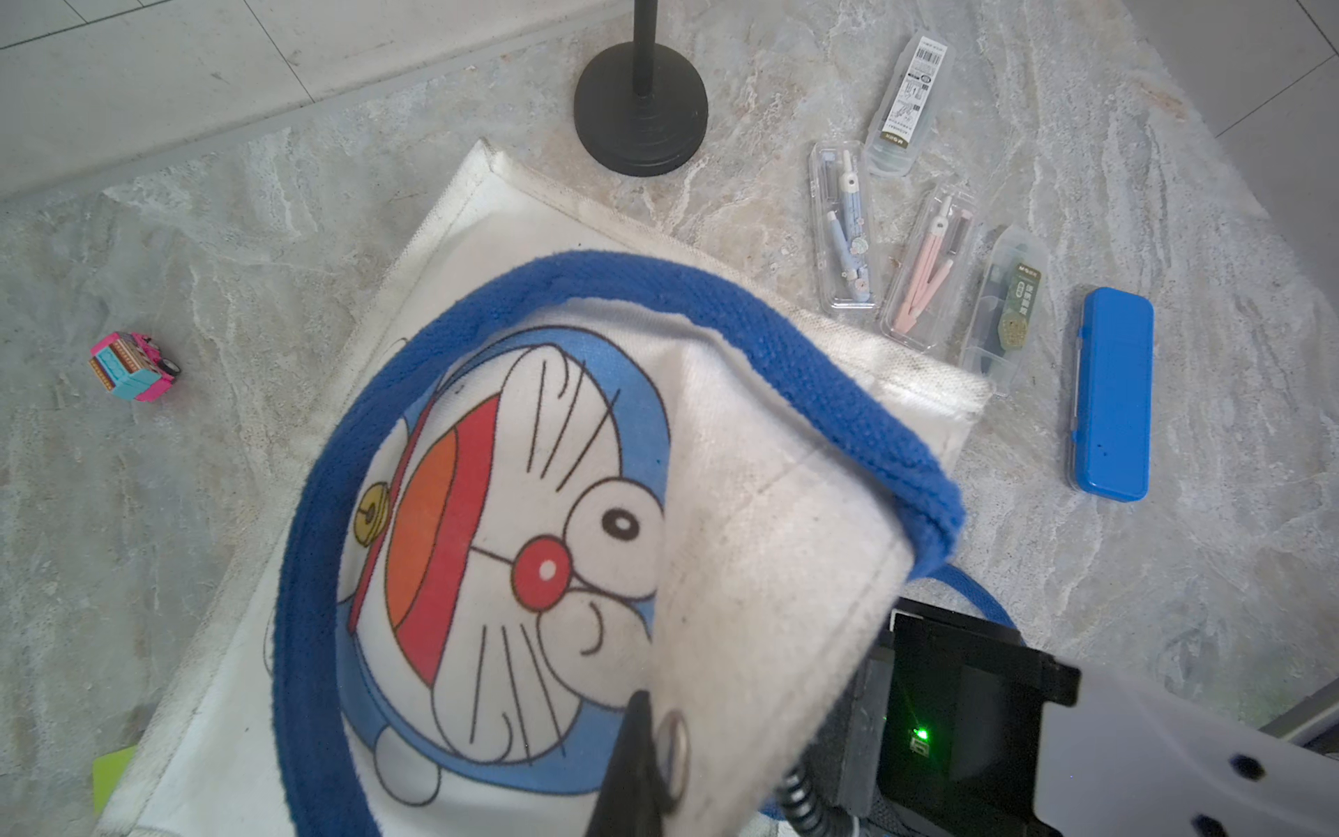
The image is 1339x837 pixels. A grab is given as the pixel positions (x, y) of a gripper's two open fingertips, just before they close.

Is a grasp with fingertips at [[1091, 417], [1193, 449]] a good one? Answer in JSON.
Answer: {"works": false, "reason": "finger_hits_object"}

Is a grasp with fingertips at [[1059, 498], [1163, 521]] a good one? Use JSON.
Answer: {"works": false, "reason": "slips"}

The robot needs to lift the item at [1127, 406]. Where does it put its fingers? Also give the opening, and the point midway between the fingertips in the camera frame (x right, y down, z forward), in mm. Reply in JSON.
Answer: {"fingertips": [[1057, 365], [1156, 400]], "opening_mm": 82, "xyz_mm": [358, -37, 370]}

